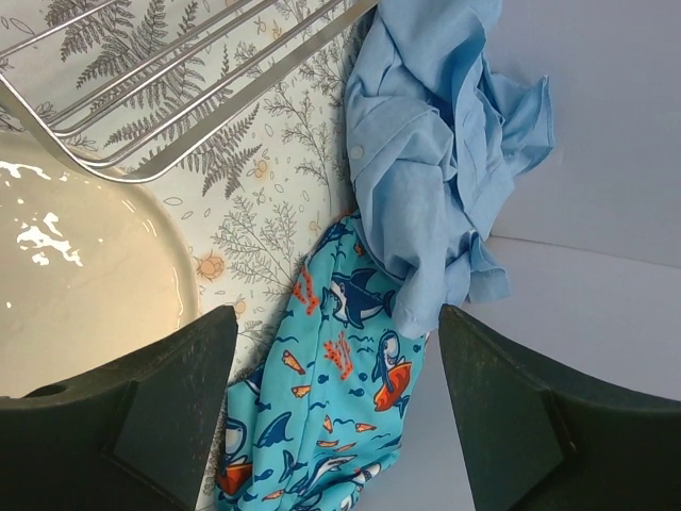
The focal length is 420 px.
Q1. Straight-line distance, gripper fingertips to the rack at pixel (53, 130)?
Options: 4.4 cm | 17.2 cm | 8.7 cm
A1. 17.2 cm

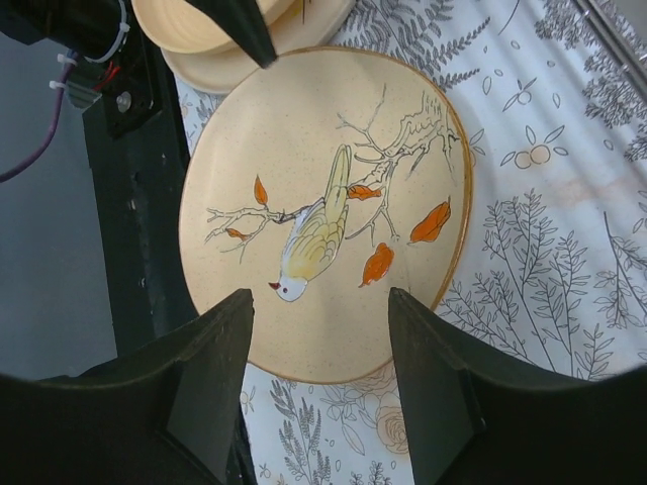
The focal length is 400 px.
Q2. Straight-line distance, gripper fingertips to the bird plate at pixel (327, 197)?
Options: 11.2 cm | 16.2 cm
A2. 11.2 cm

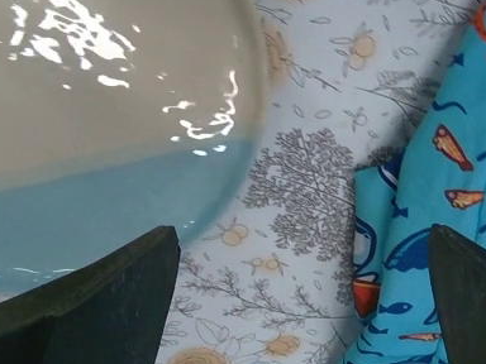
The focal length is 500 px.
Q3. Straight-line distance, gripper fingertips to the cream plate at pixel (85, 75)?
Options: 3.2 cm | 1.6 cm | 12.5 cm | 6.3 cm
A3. 12.5 cm

